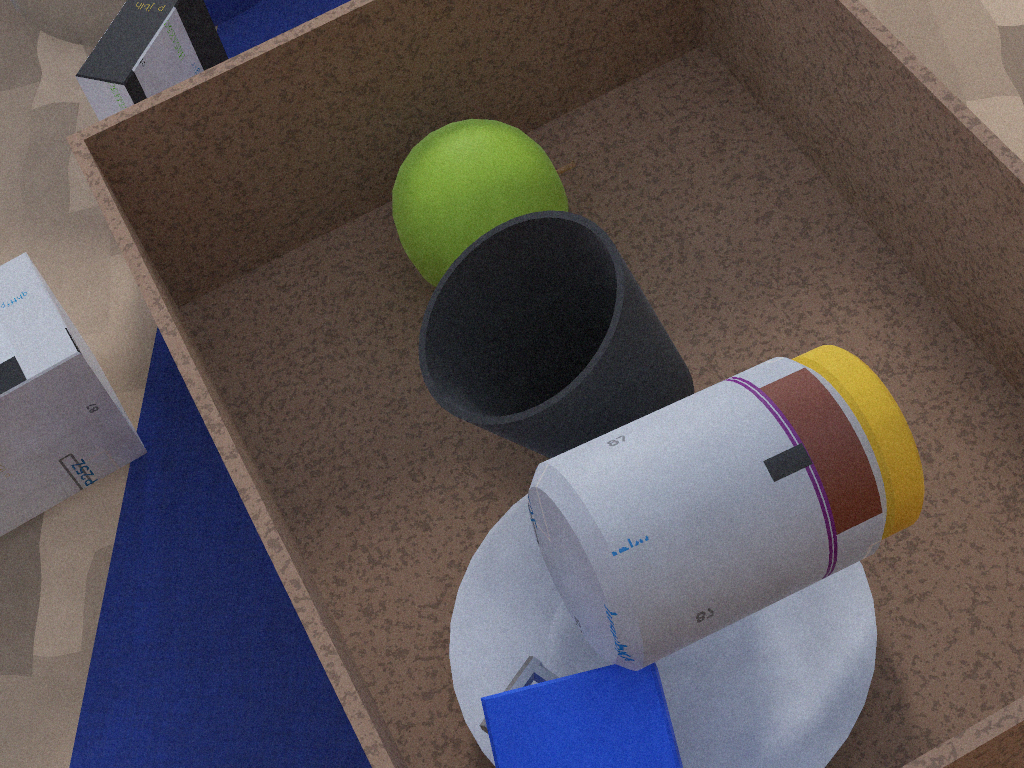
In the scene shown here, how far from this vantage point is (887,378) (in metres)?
0.672

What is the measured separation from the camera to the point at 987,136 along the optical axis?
1.920ft

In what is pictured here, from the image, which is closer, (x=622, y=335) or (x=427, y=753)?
(x=622, y=335)

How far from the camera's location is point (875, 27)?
24.57 inches

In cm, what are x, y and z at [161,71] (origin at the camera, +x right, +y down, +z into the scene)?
(-16.2, -14.5, 74.4)

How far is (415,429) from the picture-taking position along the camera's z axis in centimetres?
69.7

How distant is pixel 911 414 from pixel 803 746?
15.8cm

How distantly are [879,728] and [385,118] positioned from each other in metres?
0.344

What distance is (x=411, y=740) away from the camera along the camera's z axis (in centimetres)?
61.7

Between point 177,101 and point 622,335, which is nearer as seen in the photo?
point 622,335

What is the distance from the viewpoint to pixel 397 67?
2.340ft

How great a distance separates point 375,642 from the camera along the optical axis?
2.109 feet

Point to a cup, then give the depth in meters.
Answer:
(545, 335), 0.645 meters

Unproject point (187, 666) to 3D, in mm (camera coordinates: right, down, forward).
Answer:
(-132, 115, 654)

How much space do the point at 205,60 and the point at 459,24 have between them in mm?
140

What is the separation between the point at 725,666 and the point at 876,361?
154 mm

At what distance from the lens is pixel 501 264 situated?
61.8 cm
